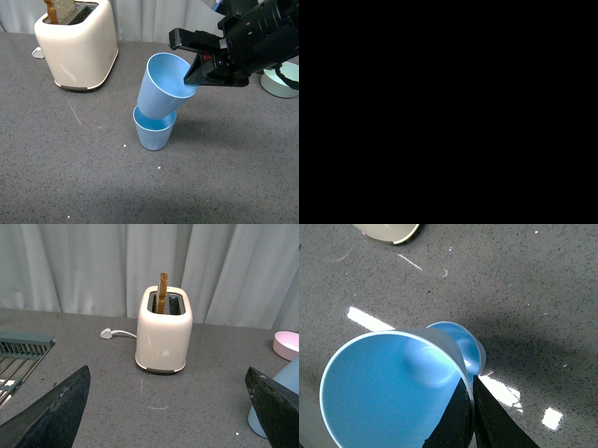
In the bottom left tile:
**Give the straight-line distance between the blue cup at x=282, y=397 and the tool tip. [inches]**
~2.0 inches

